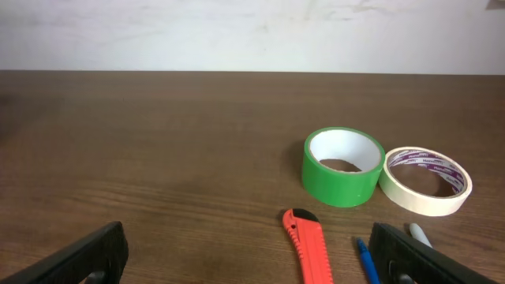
Question: How big is the sideways gap from the hand to the orange box cutter at pixel 301,222, and which way in inches?
Answer: 2.0 in to the right

Question: How much reach is still needed along the approach axis to get level with the white tape roll at pixel 428,205 in inches?
Answer: 5.7 in

Question: Fingertips to the green tape roll at pixel 342,188: how far in inches?
Answer: 8.1 in

Question: Distance the end effector must still advance to draw even with the orange box cutter at pixel 301,222 in inches?
Answer: 5.2 in

